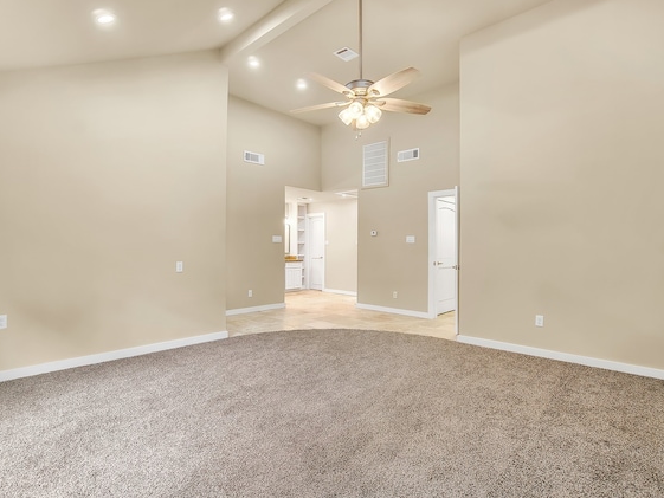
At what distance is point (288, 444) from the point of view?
2194 mm

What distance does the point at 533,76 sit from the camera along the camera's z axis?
13.2 feet

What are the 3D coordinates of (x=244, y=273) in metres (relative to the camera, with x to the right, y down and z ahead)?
(-1.64, 0.47, 6.62)

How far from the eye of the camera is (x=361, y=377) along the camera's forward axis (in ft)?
11.0

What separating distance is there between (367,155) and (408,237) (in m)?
1.89

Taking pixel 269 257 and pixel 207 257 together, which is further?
pixel 269 257

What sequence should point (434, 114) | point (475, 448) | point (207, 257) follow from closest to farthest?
point (475, 448), point (207, 257), point (434, 114)

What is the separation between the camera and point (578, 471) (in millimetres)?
1934

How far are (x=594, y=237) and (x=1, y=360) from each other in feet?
19.4

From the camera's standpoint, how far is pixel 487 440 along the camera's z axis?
225 cm

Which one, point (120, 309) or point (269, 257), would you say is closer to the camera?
point (120, 309)

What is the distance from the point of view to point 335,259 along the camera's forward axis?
9.37m

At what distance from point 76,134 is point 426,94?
5256mm

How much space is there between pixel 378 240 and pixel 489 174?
2.85 m

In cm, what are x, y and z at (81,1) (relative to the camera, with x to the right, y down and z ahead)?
(-202, -199, 284)

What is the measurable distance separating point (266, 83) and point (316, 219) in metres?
4.54

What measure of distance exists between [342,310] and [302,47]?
4.54m

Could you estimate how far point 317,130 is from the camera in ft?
26.0

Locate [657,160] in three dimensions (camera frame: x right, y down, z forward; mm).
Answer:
(3078, -839, 3323)

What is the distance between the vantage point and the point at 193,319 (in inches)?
179

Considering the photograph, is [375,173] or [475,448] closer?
[475,448]

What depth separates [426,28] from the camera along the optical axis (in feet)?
14.2

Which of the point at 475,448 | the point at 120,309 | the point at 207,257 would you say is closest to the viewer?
the point at 475,448
